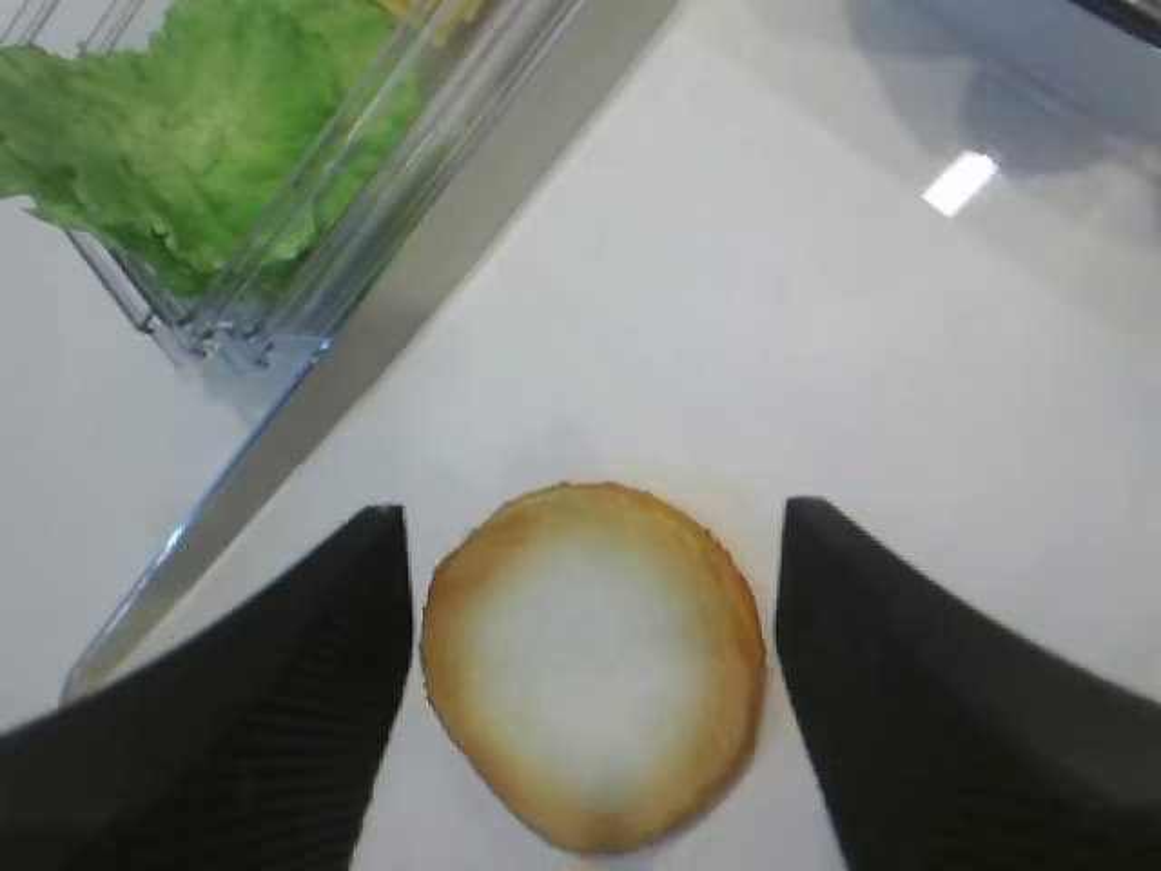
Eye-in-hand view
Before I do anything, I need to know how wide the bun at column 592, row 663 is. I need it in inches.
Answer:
Close to 3.7in.
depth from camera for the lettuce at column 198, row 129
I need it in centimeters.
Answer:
Depth: 26.0cm.
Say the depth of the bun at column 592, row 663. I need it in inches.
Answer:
Its depth is about 9.6in.
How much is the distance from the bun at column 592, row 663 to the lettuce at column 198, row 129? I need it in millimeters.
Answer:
It's about 189mm.
